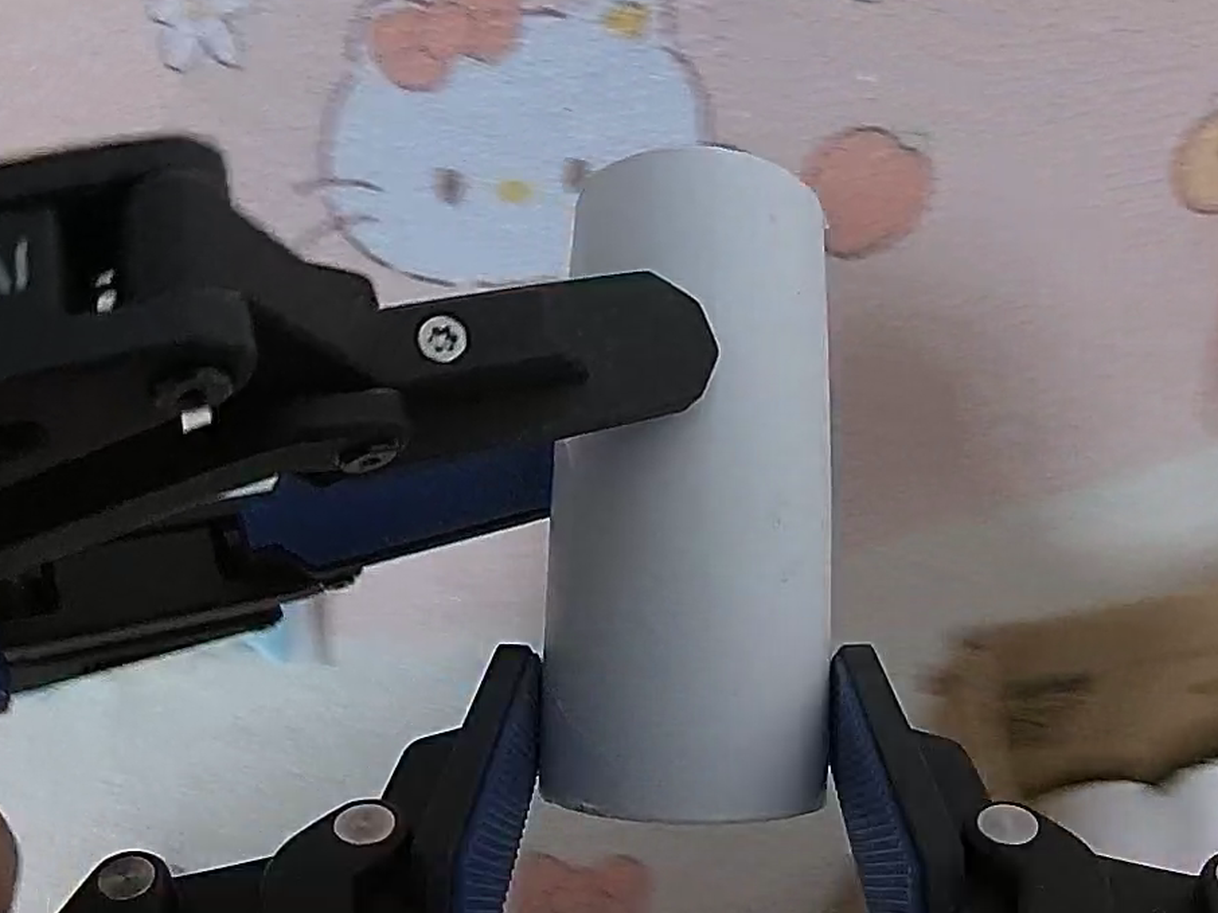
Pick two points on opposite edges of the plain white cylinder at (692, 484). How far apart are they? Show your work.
Physical span ≈ 4.2 cm
Edge pixels: (554, 480), (830, 489)
Span in the image = √((830 - 554)² + (489 - 480)²) = 276 px
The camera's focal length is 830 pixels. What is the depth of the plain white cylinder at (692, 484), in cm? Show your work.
Distance = focal length · physical span / span in the image = 830 · 4.2 / 276 = 12.6 cm
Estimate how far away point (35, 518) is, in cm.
6.4
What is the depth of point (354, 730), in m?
0.366
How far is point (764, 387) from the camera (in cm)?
12.3
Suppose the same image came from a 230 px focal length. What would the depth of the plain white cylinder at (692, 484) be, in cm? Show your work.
Distance = focal length · physical span / span in the image = 230 · 4.2 / 276 = 3.5 cm
